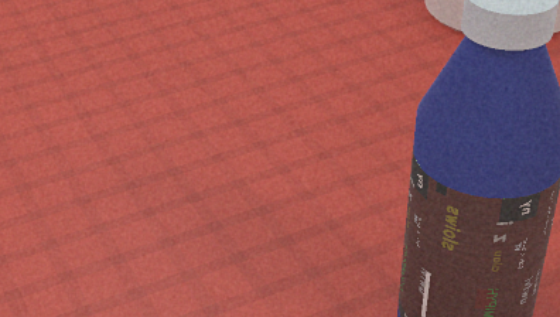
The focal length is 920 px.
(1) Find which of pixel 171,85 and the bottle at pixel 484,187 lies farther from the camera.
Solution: Pixel 171,85.
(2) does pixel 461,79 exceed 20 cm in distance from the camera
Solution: Yes.
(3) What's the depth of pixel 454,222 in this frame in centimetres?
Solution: 34.2 cm.
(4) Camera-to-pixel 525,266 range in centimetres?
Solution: 35.5 cm.
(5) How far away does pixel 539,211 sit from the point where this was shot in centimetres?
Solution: 34.0 cm.
